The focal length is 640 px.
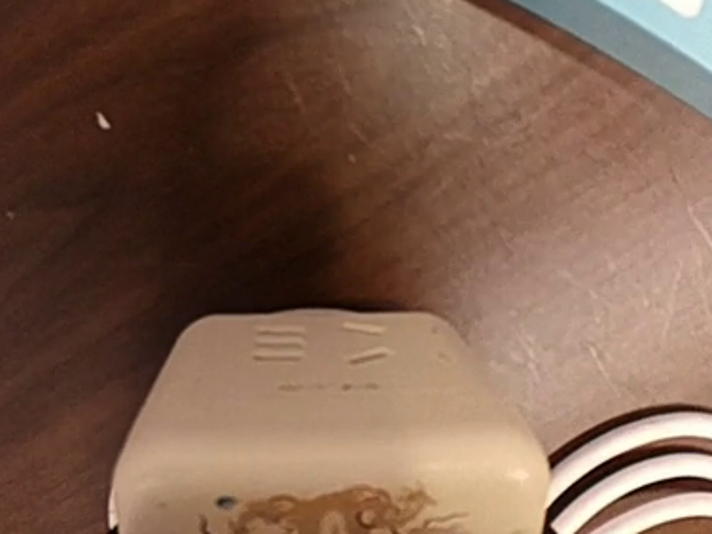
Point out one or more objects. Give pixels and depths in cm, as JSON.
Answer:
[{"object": "cube", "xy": [328, 493], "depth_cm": 7.3}]

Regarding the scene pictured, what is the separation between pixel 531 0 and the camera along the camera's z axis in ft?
0.452

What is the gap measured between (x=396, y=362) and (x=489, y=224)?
2.66 inches

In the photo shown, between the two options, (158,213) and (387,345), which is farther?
(158,213)

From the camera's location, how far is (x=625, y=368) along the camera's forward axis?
16.6cm

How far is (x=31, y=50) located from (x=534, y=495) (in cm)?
15.6

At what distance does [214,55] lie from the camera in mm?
148

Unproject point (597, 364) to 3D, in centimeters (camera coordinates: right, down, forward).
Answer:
(6.6, 2.7, 16.6)

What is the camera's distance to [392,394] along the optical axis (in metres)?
0.088

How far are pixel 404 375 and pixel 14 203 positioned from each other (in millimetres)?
123

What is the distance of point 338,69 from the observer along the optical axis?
0.490ft

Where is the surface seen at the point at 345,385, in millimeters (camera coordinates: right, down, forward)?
(-1, 17, 90)

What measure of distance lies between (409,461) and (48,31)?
0.142m

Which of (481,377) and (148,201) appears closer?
(481,377)

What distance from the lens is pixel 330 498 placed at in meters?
0.073

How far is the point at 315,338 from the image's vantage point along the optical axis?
0.376 feet

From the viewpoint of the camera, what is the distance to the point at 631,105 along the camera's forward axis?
0.151 meters

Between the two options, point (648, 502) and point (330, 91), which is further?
point (648, 502)
